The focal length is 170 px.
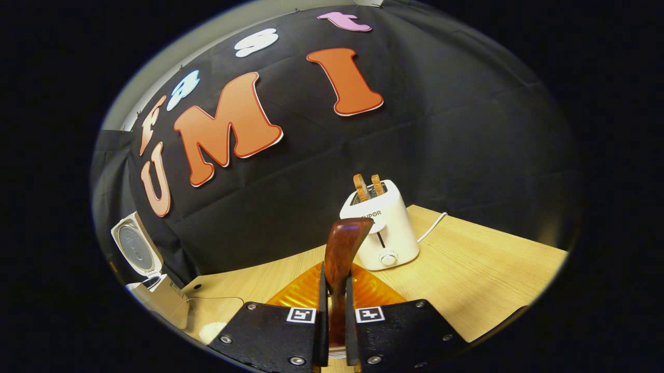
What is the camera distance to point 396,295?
0.258 ft

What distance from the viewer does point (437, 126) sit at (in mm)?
397

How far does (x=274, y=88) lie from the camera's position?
352 millimetres

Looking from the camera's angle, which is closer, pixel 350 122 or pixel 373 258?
pixel 373 258

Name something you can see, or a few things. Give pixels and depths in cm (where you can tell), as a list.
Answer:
- open rice cooker (136, 248)
- dark wooden spoon (345, 246): 9.5 cm
- white toaster (381, 228): 25.1 cm

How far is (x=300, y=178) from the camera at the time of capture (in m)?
0.427

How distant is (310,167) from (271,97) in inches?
9.81

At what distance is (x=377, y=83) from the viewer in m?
0.381

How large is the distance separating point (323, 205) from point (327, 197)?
3.0 cm

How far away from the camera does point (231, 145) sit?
14.53 inches

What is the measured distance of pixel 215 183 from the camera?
0.389m

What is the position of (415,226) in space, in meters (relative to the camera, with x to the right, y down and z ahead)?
(0.222, 0.109, 0.401)

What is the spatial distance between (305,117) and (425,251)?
456 millimetres

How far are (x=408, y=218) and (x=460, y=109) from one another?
40.6cm

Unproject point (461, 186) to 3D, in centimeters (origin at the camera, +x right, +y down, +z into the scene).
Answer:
(39.1, -1.3, 39.8)

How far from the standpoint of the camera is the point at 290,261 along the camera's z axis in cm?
46.2
